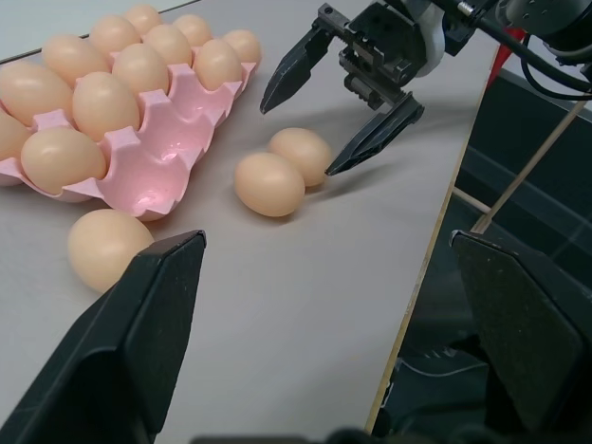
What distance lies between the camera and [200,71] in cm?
29.1

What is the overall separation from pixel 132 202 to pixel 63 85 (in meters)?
0.096

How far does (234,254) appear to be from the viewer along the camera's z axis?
223mm

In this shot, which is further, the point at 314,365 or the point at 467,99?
the point at 467,99

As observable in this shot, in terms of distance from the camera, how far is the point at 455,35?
10.23 inches

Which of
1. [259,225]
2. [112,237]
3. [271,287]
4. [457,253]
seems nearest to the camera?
[457,253]

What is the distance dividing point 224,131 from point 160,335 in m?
0.253

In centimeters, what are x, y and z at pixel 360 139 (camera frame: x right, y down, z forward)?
(4.2, -5.4, 24.7)

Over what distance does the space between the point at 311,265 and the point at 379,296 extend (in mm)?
44

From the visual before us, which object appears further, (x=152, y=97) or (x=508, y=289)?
(x=152, y=97)

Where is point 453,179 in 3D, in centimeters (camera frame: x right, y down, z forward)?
(13.2, -3.6, 31.5)

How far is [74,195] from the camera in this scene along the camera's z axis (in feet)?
0.662

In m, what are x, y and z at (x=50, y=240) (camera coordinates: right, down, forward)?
(-0.137, 0.010, 0.206)

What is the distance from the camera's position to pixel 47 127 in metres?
0.201

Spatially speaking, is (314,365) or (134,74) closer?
(314,365)

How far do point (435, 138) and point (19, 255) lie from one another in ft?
1.100

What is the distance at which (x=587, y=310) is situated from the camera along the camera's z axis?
6.4 cm

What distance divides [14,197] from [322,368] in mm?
205

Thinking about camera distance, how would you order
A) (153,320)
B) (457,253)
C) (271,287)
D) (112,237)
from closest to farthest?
(153,320), (457,253), (112,237), (271,287)

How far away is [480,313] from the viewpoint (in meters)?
0.090

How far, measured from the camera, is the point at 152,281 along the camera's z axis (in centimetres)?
7.0

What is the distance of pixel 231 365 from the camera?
0.178m
